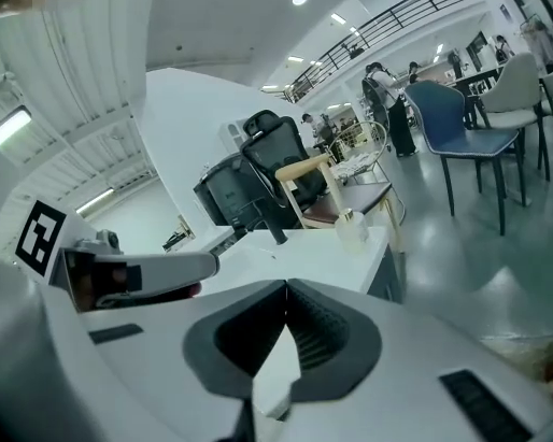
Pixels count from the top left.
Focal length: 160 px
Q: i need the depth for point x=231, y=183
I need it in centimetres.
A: 154.0 cm
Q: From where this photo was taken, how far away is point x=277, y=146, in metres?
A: 1.149 m
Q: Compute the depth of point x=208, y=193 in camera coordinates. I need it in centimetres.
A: 187.2 cm
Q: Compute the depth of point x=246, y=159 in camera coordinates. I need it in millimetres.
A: 1329 mm
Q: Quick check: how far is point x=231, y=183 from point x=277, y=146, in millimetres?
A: 622 mm
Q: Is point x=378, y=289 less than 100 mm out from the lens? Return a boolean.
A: false
